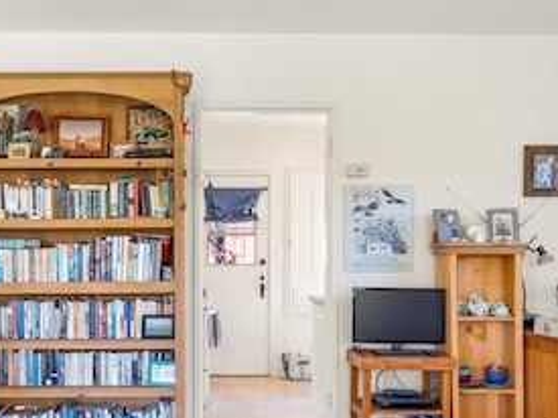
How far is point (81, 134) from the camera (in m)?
3.52
